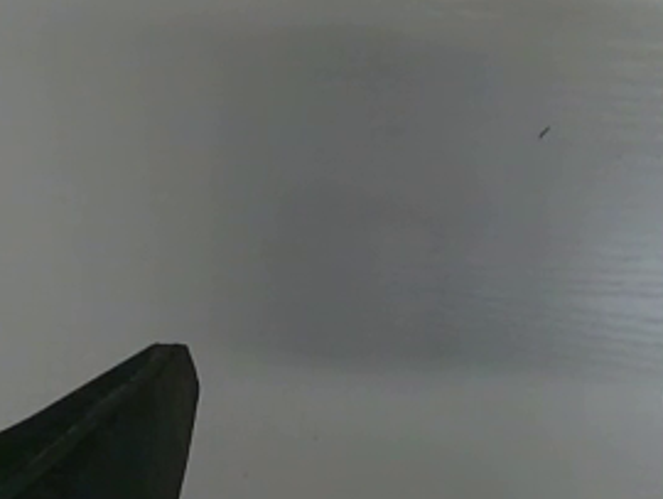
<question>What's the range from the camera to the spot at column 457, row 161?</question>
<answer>0.243 metres</answer>
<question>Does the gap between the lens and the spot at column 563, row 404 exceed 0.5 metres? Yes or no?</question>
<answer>no</answer>
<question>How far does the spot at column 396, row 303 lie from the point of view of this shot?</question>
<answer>0.261 metres</answer>
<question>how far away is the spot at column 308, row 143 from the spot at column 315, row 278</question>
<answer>0.037 metres</answer>
